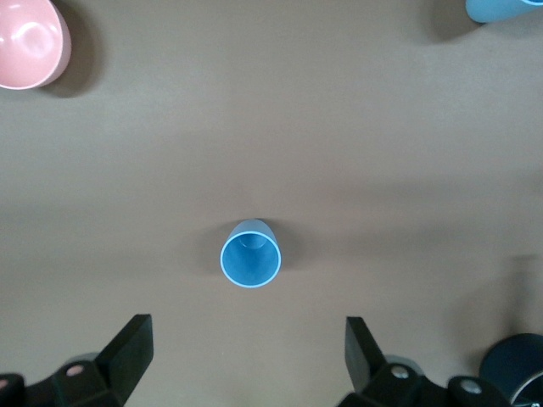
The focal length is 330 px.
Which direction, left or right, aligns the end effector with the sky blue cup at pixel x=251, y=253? left
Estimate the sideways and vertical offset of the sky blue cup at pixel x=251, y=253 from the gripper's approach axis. 0.8 inches left, 2.4 inches down
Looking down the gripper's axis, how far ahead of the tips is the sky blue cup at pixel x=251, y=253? 14.0 inches
